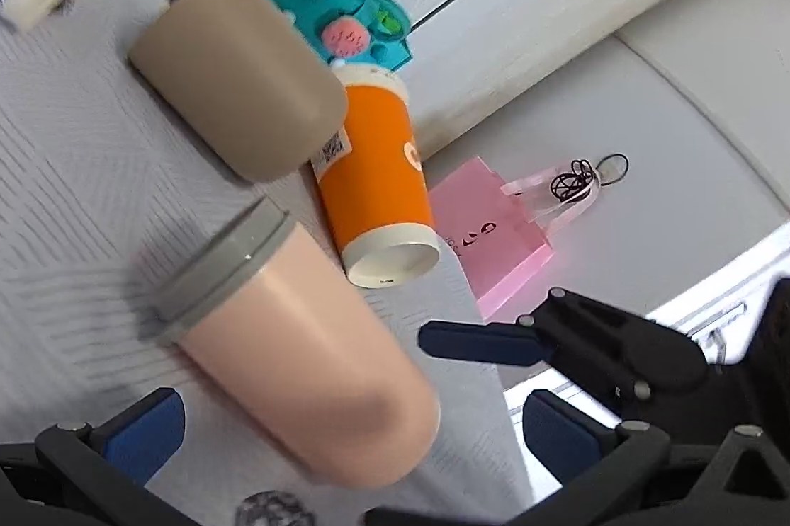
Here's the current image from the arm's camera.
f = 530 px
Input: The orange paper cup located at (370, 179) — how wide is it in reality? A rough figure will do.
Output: Something like 6 centimeters.
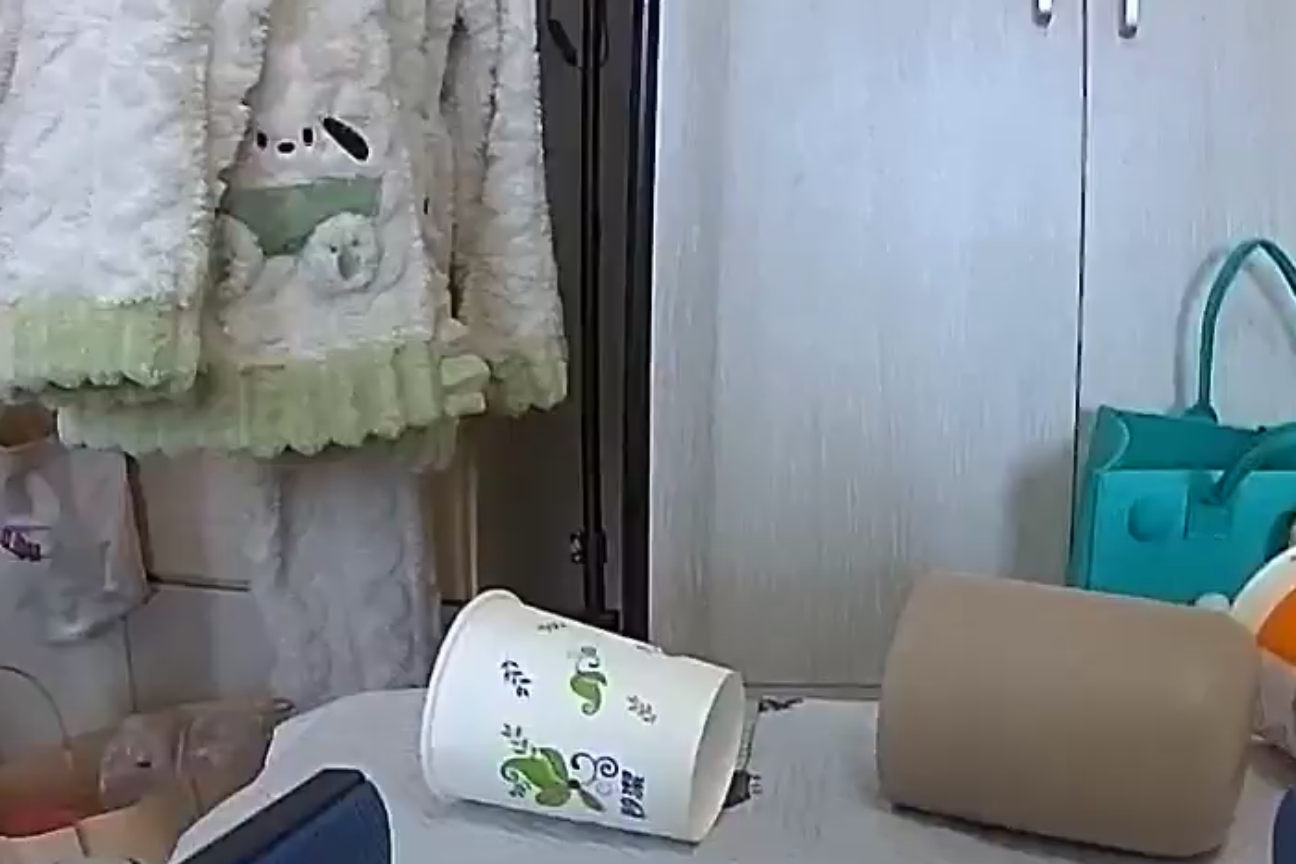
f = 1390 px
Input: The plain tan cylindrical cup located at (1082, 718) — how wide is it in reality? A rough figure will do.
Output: Something like 7 centimeters.
